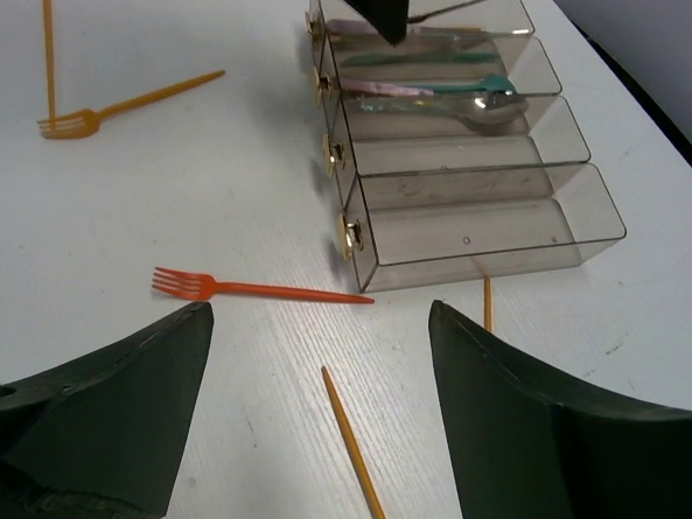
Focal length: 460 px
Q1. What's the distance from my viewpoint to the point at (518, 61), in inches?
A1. 19.8 inches.

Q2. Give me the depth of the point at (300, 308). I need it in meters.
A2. 0.375 meters.

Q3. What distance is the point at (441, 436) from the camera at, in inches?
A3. 13.8 inches.

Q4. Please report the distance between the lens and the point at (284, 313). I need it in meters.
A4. 0.371 meters.

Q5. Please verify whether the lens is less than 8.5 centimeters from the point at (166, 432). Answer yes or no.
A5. No.

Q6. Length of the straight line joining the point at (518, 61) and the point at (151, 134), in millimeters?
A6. 393 millimeters.

